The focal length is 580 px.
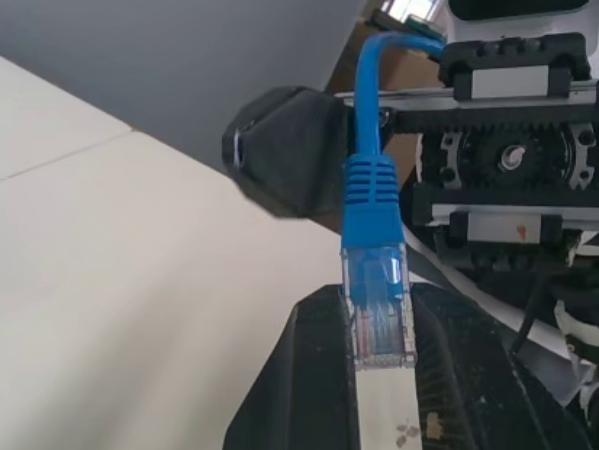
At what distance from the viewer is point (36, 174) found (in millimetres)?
485

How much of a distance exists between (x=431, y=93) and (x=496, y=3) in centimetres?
2.7

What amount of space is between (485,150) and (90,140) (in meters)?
0.525

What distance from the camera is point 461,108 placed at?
143 mm

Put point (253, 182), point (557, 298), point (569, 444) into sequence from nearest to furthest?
point (569, 444) → point (253, 182) → point (557, 298)

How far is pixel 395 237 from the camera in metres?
0.100

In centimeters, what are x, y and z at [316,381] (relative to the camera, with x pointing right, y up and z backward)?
(0.2, -1.9, -7.0)

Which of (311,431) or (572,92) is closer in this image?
(311,431)

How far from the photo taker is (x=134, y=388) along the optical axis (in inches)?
13.09

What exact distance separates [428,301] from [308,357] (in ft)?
0.083

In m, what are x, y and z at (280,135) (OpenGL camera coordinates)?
(-0.004, 0.019, -0.122)

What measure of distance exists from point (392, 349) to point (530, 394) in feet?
0.093

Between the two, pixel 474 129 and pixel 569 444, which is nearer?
pixel 569 444

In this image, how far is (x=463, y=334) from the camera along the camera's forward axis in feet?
0.253

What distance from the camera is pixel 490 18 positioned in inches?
5.80

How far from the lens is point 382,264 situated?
98mm

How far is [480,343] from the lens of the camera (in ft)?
0.245

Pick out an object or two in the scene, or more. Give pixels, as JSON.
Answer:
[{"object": "blue cable", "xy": [372, 190]}]
